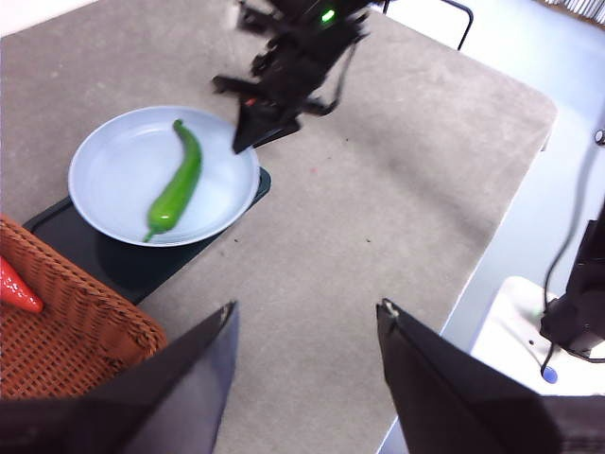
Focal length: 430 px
1. Would the pepper seen at (178, 184) get closer to the centre if the camera's view shifted left?
yes
2. To push the basket seen at (57, 323) off the nearer of the photo's left and right edges, which side of it do I poke, left or right?
right
